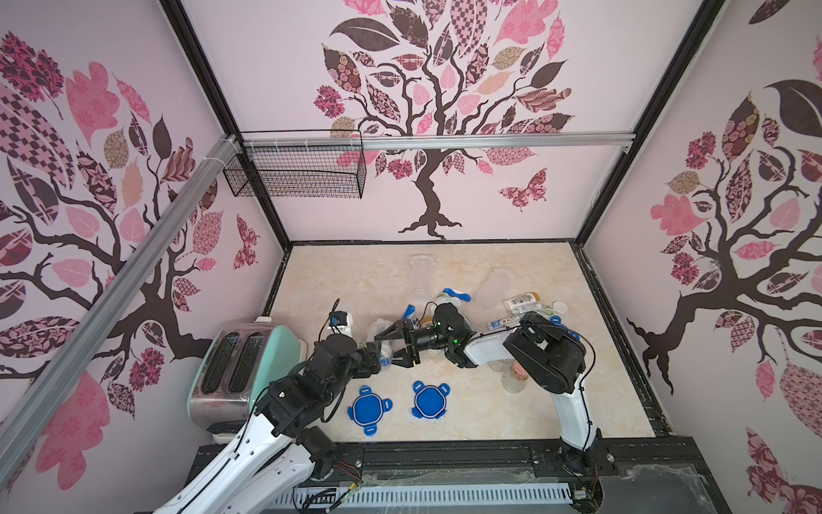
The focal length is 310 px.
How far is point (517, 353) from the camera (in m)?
0.548
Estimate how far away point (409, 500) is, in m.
0.710
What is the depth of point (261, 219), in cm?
111.0
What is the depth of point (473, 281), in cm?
113.0
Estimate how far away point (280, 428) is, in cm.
46.6
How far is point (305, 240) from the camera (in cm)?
129.1
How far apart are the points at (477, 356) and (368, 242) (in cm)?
72.1
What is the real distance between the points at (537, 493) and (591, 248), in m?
0.907
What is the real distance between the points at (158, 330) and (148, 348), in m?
0.044
